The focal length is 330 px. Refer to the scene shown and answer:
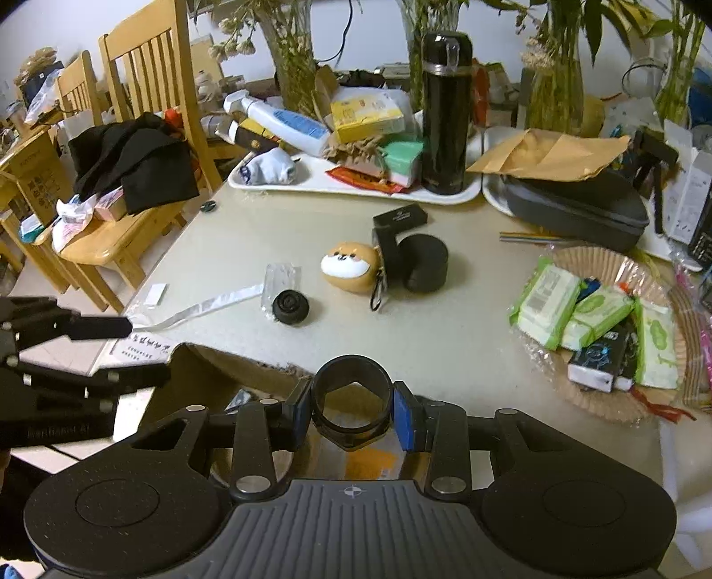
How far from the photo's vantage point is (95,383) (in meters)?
0.13

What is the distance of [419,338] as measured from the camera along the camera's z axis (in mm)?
335

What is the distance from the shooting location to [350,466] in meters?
0.22

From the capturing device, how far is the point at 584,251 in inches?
13.14

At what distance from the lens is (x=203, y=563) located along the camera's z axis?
35 millimetres

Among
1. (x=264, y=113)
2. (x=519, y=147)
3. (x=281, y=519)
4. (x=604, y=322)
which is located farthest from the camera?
(x=264, y=113)

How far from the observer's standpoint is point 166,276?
441 millimetres

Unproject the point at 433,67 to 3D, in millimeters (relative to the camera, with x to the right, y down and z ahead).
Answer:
(96, -285, 310)

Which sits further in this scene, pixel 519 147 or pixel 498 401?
pixel 519 147

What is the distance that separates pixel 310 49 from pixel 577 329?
2.017ft

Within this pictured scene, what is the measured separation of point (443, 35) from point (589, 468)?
0.41 meters

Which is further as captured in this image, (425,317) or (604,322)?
(425,317)

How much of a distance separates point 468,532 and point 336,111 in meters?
0.53

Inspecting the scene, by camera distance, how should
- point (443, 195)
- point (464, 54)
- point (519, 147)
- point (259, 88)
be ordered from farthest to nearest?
point (259, 88)
point (443, 195)
point (519, 147)
point (464, 54)

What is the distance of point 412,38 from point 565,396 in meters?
0.52

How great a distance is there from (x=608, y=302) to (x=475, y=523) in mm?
332

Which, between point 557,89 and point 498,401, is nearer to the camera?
point 498,401

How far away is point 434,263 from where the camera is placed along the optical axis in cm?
33.7

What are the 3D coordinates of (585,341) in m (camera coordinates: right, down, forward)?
(0.218, 0.030, 0.256)

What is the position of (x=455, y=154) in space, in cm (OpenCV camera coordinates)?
(14.0, -21.0, 40.4)

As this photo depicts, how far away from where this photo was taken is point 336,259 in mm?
353

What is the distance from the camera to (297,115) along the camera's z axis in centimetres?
53.4

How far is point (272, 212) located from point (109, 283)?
100.0cm
